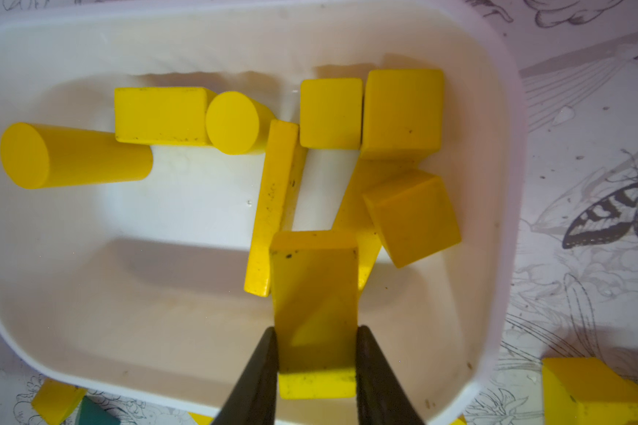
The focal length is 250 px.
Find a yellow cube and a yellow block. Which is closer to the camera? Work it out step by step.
Yellow cube: pixel (330, 97), depth: about 11.8 cm
Yellow block: pixel (313, 257), depth: about 8.5 cm
Comparison: 8.5 < 11.8
Answer: yellow block
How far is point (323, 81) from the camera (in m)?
0.117
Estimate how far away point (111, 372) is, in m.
0.127
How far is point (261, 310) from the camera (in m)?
0.169
